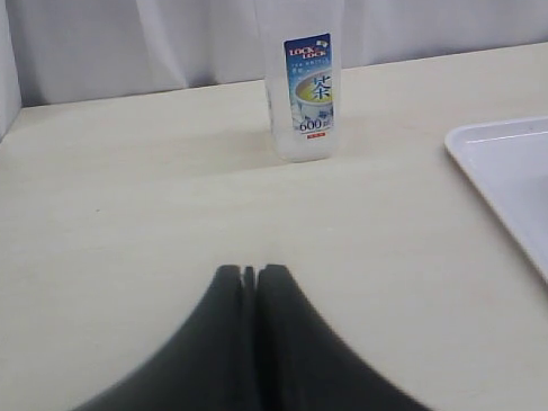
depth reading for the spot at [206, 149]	54.5 centimeters
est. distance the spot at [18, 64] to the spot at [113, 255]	33.3 centimeters
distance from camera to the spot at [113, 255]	42.4 centimeters
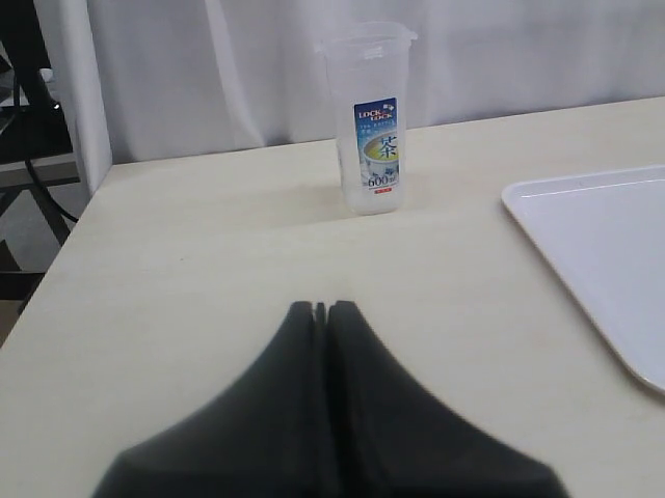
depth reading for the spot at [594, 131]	62.3 centimeters
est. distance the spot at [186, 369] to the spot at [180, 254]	14.9 centimeters
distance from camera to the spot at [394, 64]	43.6 centimeters
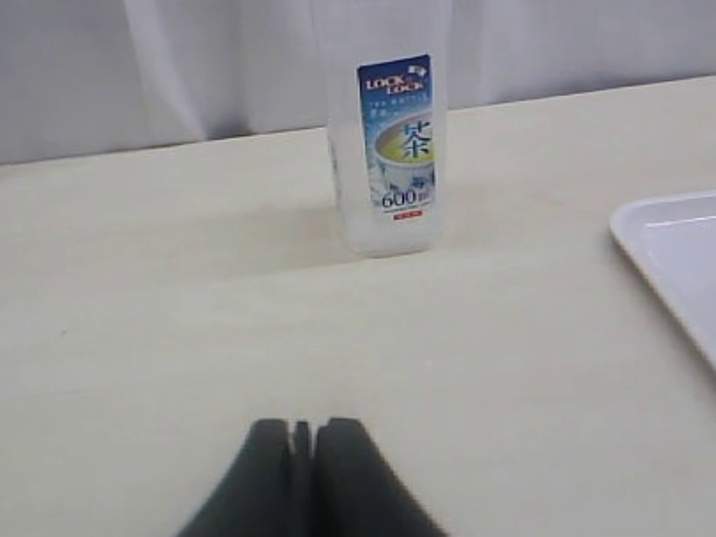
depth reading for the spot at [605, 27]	67.8 centimeters
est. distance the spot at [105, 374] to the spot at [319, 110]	31.2 centimeters
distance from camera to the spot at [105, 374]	43.6 centimeters
